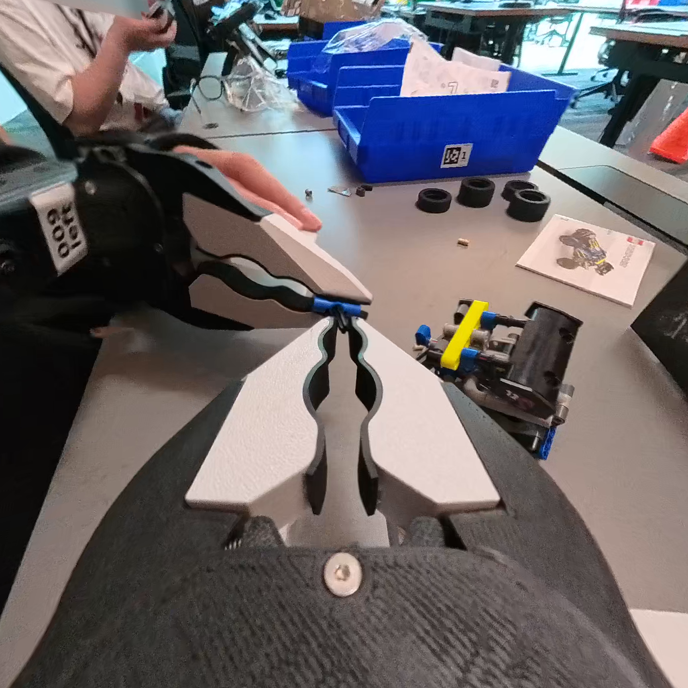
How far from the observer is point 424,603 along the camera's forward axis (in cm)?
4.6

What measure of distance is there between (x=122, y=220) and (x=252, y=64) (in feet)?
2.364

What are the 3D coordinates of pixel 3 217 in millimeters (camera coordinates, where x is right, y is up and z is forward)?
(-134, 49, 127)

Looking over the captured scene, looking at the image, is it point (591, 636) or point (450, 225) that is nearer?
point (591, 636)

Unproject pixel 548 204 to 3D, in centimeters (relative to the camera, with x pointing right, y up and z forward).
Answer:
(24.4, 16.5, 39.0)

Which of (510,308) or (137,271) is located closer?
(137,271)

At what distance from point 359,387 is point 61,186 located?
175mm

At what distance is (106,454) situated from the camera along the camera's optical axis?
19.7cm

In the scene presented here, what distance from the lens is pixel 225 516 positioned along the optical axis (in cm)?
6.0

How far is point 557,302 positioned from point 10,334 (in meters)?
0.414

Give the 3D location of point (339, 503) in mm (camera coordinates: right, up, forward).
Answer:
(-3, -90, 180)

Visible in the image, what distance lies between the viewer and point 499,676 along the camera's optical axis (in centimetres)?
4.0

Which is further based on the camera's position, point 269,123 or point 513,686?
point 269,123

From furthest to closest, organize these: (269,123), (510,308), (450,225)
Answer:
(269,123) > (450,225) > (510,308)

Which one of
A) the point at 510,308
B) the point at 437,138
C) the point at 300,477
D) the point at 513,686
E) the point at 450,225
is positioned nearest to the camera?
the point at 513,686

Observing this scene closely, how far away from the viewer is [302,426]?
7.9 cm

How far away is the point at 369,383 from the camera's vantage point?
10.0 centimetres

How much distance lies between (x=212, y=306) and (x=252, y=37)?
1.322 meters

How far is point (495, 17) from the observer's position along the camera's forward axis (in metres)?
2.560

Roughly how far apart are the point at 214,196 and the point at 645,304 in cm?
36.7

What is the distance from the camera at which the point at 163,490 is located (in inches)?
2.55

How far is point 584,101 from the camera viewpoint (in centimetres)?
368.6

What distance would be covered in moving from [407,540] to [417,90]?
664 millimetres
